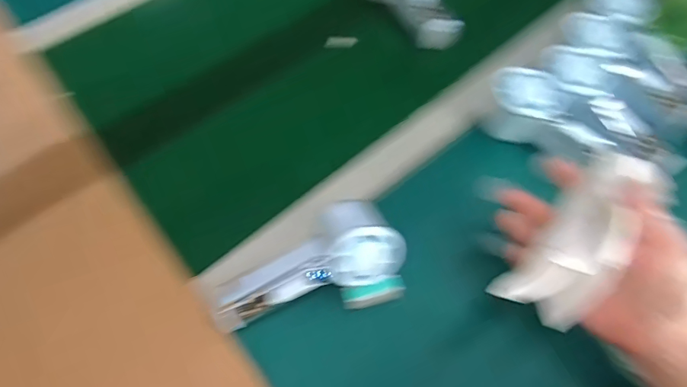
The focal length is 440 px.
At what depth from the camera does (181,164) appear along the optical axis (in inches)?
24.76

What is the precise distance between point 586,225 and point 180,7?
577mm

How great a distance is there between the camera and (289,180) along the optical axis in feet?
2.223

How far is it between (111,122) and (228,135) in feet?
0.511

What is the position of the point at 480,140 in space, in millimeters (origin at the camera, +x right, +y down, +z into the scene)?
(146, -57, 467)

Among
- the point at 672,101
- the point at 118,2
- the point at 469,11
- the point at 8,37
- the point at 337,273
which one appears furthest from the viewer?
the point at 469,11

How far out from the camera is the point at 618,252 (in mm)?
302

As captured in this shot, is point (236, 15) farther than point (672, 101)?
Yes

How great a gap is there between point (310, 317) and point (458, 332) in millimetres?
134

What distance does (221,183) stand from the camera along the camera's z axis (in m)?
0.651

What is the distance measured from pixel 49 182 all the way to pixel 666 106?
68.2 cm

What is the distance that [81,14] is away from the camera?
563 millimetres

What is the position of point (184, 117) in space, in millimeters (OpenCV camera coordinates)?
(-230, -110, 632)

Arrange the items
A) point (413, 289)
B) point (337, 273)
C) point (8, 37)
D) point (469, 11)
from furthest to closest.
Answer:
1. point (469, 11)
2. point (8, 37)
3. point (413, 289)
4. point (337, 273)

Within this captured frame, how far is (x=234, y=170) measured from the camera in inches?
25.91

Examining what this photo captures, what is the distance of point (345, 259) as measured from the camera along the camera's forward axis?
0.357 m

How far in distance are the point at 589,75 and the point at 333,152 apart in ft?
1.185

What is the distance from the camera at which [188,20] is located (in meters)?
0.620

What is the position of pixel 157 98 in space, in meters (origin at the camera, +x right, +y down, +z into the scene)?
(-0.263, -0.134, 0.616)

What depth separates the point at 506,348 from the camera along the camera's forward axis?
14.48 inches

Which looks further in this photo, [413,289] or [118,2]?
[118,2]

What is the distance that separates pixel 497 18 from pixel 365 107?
0.278 m

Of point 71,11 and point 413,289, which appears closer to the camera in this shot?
point 413,289
